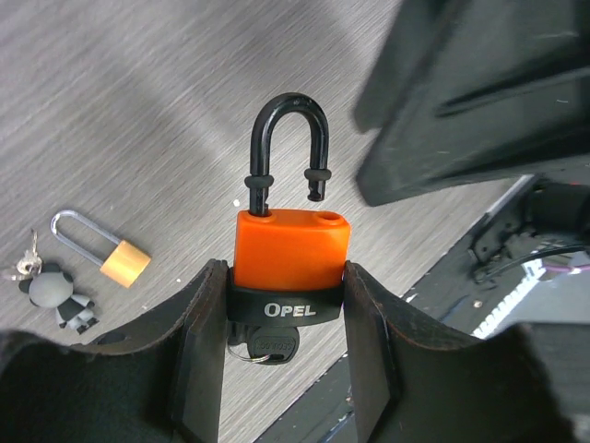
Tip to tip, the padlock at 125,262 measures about 7 cm.
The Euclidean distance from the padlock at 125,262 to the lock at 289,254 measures 19 cm.
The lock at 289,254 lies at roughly 13 cm from the camera.
